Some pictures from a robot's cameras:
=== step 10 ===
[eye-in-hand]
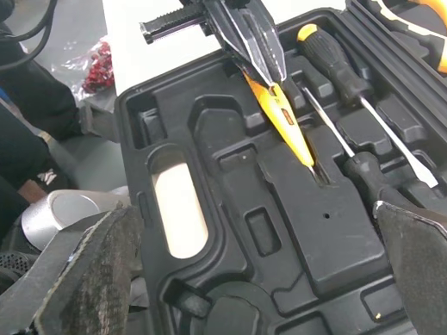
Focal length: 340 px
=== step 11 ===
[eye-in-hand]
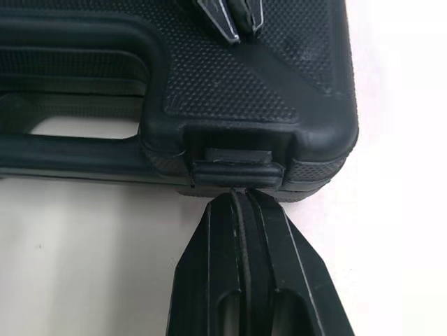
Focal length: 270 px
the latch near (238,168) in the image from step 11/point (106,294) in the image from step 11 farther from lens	point (106,294) in the image from step 11
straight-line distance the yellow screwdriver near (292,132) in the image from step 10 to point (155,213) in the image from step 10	4 inches
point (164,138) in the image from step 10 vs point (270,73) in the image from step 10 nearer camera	point (270,73) in the image from step 10
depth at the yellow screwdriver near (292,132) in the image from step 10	8 inches
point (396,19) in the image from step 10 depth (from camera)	9 inches
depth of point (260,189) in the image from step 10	8 inches
